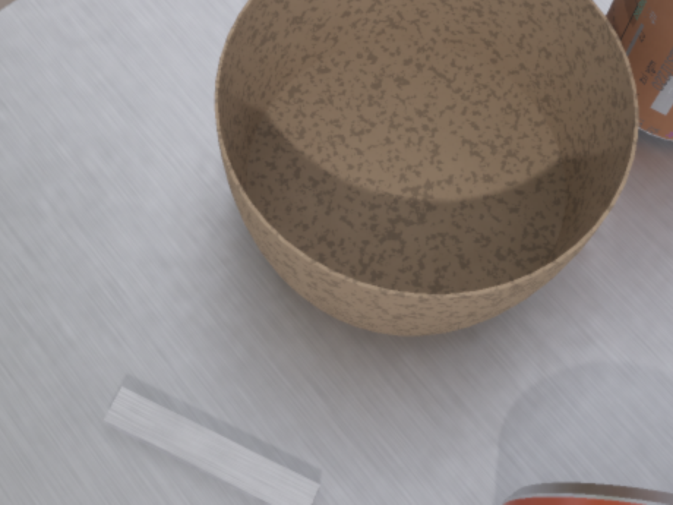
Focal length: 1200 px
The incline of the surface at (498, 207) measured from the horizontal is 0 deg.
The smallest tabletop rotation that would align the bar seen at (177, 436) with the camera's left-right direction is 25 deg.
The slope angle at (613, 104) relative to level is 87 deg.
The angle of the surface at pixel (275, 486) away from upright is 90 deg.
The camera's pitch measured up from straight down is 20 deg.
